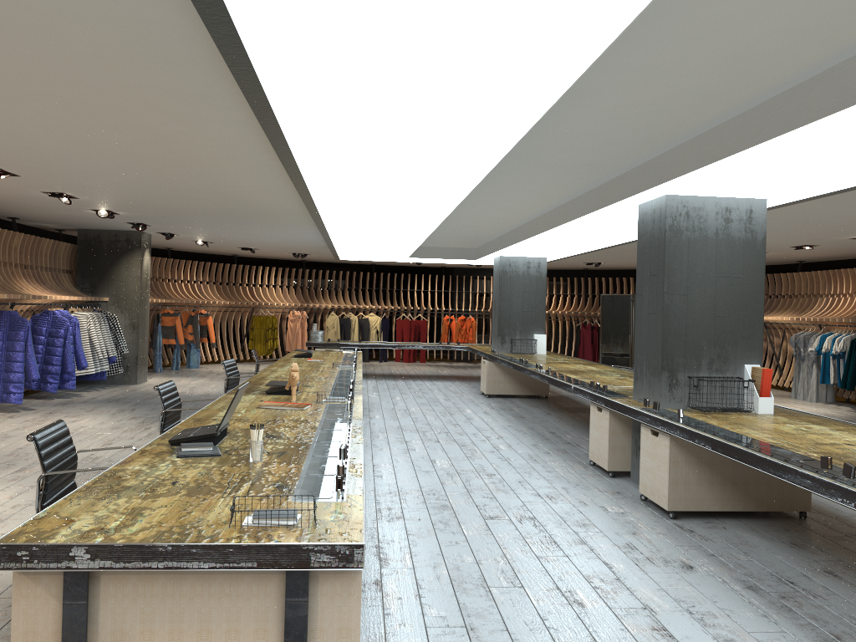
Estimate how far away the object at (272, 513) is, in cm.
264.3
